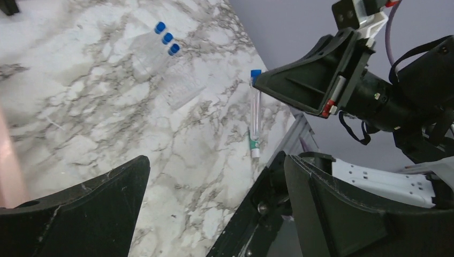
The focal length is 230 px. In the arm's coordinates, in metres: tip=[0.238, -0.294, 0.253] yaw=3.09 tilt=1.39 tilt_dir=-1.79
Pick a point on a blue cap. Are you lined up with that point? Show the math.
Blue cap: at (159, 28)
Spot straight below the gripper: (100, 203)
Error right in the image ≈ 0.001 m
Error up in the image ≈ 0.247 m
Image right, in the arm's axes = (cos(yaw), sin(yaw)) = (cos(3.09), sin(3.09)) = (-0.999, 0.052)
Image up, in the arm's axes = (-sin(yaw), cos(yaw)) = (-0.052, -0.999)
Move = error right × image right + error up × image up = 0.001 × (-0.999, 0.052) + 0.247 × (-0.052, -0.999) = (-0.014, -0.247) m
Target = tip + move = (0.238, -0.294) + (-0.014, -0.247) = (0.224, -0.541) m
Length of the move = √((-0.014)² + (-0.247)²) = 0.247 m
Lined up (within 0.02 m)? 0.247 ≥ 0.02, so no
